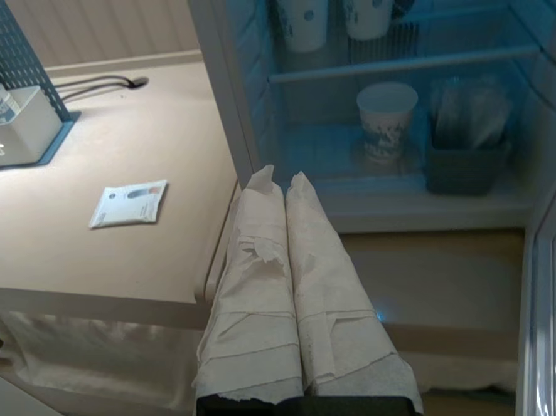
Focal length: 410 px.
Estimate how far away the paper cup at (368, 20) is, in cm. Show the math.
True size ≈ 5.4 cm
Endpoints: (345, 20), (390, 20)
Apparent size = 390 - 345 = 45 px
Depth = focal length · true size / apparent size = 410 · 5.4 / 45 = 49.2 cm
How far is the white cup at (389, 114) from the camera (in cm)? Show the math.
True size ≈ 10.3 cm
Endpoints: (384, 82), (397, 158)
Apparent size = √((397 - 384)² + (158 - 82)²) = 77 px
Depth = focal length · true size / apparent size = 410 · 10.3 / 77 = 54.8 cm
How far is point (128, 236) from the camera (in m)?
0.67
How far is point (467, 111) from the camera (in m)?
0.45
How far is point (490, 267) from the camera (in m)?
0.50
